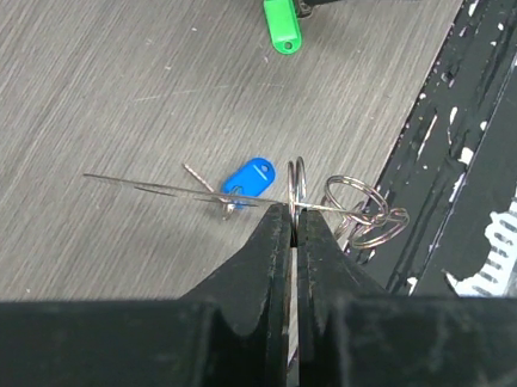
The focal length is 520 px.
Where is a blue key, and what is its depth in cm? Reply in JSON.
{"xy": [252, 178], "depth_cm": 36.2}
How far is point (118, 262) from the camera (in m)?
0.35
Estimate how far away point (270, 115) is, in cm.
37.9
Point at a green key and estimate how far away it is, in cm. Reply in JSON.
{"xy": [279, 10], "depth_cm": 38.3}
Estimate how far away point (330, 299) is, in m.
0.08
